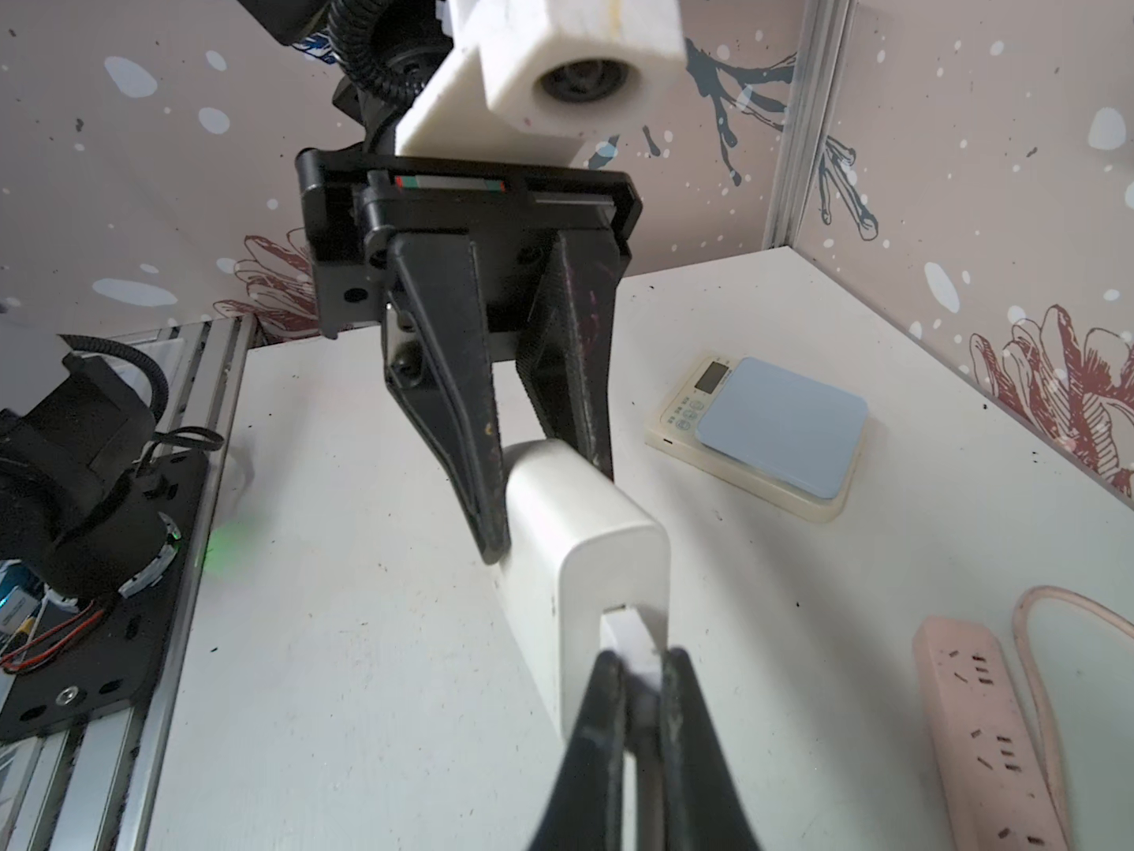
Determine the physical width of the scale.
A. 17 cm
B. 10 cm
C. 6 cm
Answer: A
